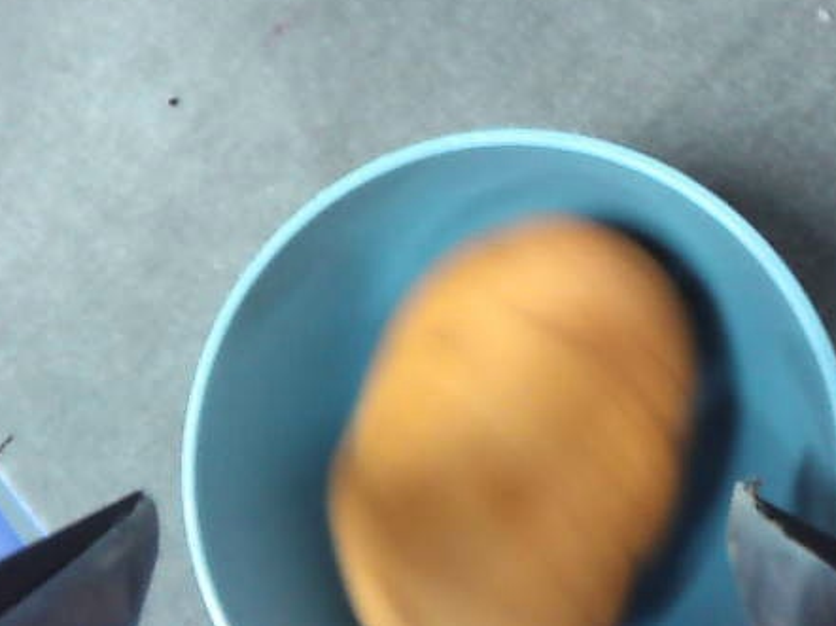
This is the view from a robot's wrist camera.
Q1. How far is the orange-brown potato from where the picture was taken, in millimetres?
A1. 149

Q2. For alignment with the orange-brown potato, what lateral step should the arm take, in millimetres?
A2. 10 right

